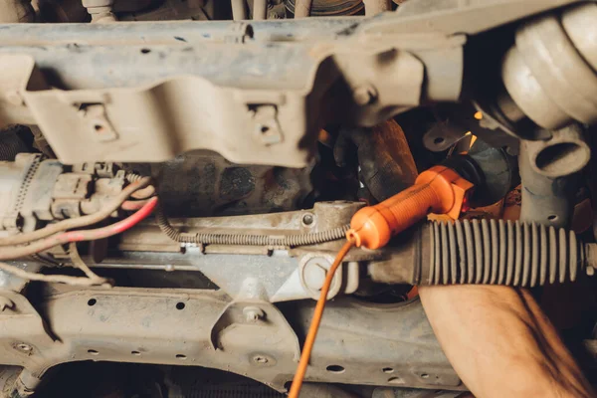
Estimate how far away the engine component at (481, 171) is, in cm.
83.0
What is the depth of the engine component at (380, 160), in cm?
91.7
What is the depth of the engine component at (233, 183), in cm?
93.5
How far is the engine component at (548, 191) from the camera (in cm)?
71.5
